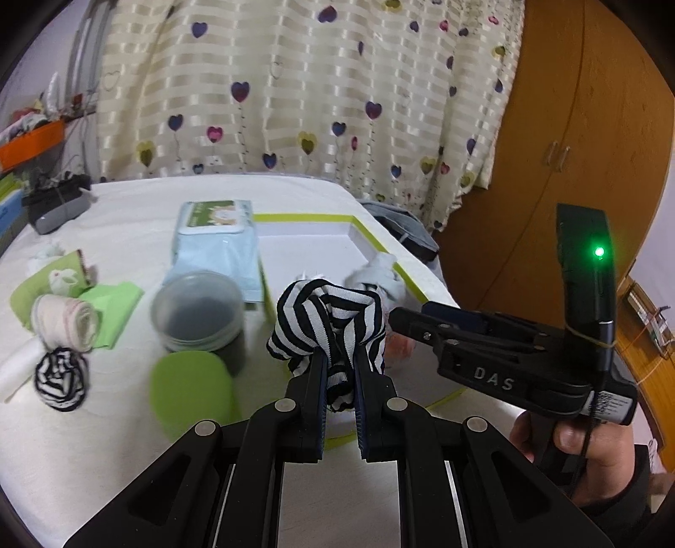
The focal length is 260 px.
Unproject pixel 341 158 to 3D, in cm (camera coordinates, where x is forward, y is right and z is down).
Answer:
(75.6, 1.3, -40.5)

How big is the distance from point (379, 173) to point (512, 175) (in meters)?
0.51

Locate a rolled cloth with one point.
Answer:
[63, 321]

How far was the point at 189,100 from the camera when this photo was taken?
45.7 cm

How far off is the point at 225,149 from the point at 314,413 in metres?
0.76

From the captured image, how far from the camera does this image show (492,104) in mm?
651

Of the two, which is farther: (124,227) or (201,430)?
(124,227)

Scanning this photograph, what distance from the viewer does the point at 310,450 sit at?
0.07m

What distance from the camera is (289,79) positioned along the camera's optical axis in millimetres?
527

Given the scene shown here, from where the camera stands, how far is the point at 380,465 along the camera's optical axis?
0.15 m

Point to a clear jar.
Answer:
[198, 312]

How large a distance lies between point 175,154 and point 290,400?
0.72 metres

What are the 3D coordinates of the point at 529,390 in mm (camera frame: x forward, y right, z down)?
(86, 86, 47)

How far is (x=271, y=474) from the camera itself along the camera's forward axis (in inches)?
2.00

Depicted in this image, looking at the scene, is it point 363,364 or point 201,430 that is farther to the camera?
point 363,364

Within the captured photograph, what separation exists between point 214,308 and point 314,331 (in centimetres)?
8.7

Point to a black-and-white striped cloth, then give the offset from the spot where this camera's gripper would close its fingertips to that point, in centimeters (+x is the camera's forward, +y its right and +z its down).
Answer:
(325,316), offset (-0.8, -0.5, -2.0)

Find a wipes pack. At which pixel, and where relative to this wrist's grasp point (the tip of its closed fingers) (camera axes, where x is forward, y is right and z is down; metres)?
(215, 240), offset (0.076, -0.105, -0.074)

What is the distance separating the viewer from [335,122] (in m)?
0.65

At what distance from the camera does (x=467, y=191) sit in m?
0.89

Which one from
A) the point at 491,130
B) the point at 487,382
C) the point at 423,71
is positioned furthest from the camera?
the point at 491,130
